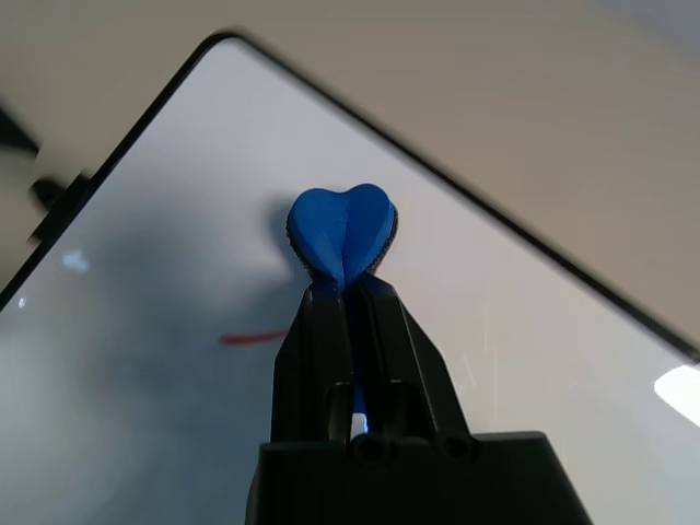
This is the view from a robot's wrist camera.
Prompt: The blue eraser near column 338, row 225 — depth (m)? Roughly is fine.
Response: Estimated at 0.15 m.

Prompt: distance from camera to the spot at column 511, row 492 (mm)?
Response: I'd say 61 mm.

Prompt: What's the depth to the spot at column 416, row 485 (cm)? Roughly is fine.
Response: It's about 6 cm away.

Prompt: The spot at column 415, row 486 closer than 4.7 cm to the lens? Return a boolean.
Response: false

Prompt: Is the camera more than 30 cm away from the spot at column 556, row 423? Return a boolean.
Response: false

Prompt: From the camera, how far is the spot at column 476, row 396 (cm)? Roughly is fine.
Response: 17 cm or so.

